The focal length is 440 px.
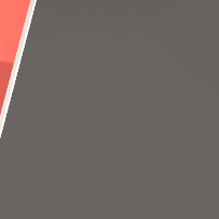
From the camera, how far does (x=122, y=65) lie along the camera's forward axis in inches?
5.16

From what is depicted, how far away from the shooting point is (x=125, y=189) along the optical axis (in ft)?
0.42

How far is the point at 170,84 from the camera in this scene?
131mm

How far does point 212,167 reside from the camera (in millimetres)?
129

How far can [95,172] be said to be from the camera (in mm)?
127

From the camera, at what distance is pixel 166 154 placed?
0.13m
